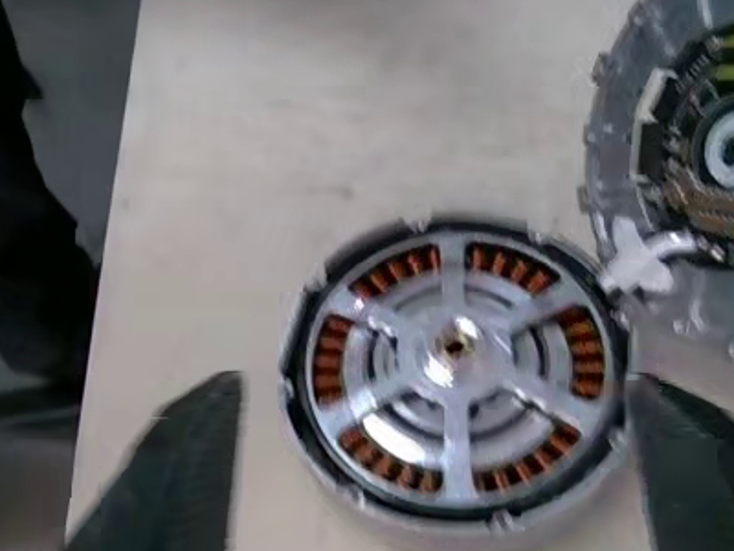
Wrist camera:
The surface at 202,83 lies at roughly 31 centimetres from the camera.
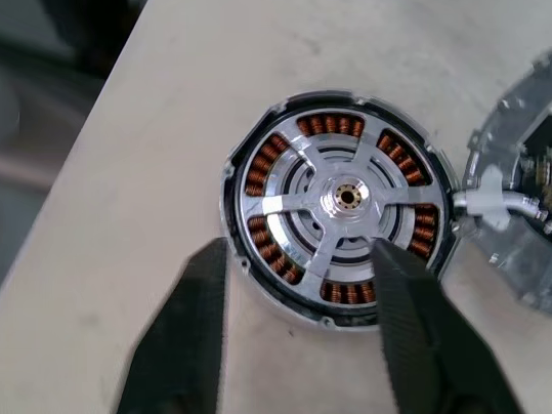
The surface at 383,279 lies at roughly 9 centimetres from the camera.
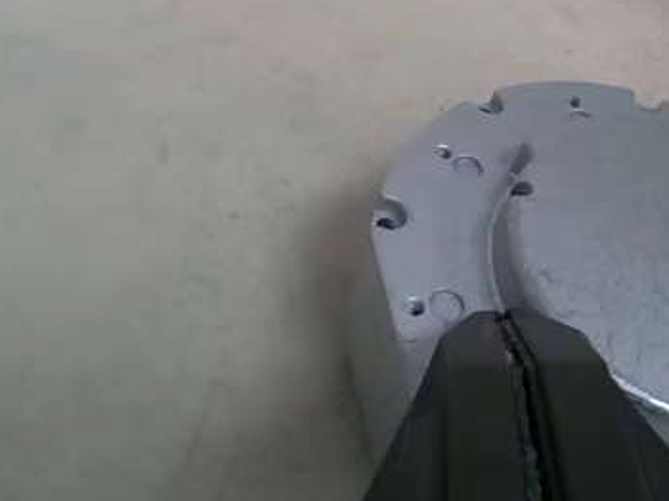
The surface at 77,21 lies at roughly 18 centimetres from the camera.
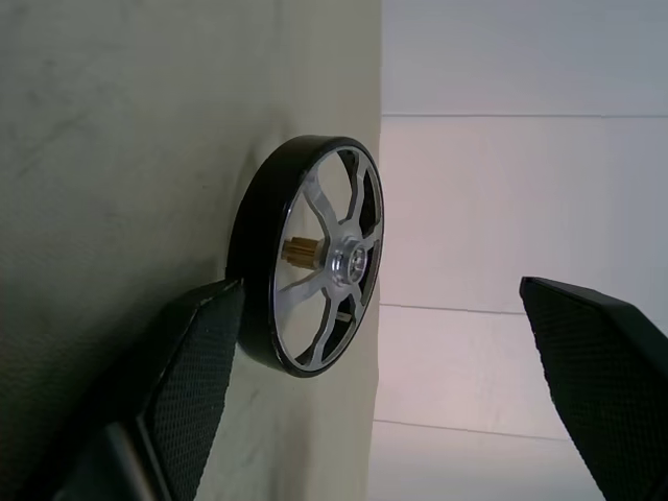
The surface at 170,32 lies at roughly 9 centimetres from the camera.
